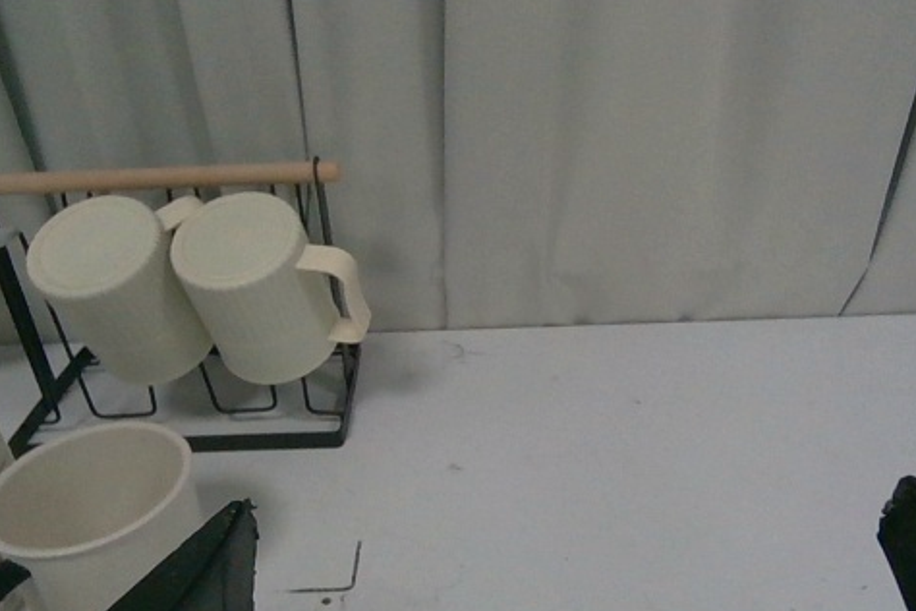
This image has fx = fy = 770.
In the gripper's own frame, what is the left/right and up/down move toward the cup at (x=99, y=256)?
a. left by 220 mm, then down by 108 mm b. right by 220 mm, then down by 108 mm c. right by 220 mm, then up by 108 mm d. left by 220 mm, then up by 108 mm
a.
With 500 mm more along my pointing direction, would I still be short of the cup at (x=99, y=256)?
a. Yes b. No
b.
